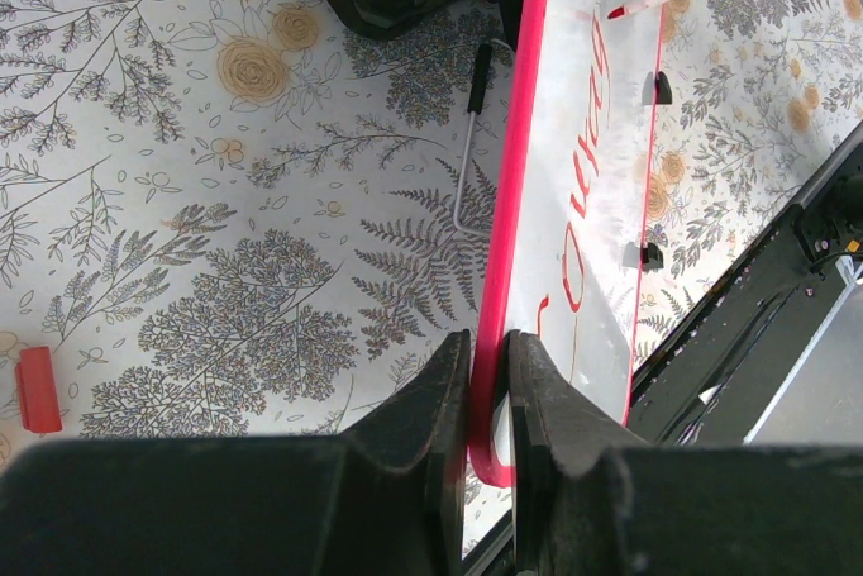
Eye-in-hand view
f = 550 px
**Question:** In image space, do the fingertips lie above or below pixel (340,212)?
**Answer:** Below

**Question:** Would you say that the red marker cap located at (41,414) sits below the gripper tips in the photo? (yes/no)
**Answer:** Yes

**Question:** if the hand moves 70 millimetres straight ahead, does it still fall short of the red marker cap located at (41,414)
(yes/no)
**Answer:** No

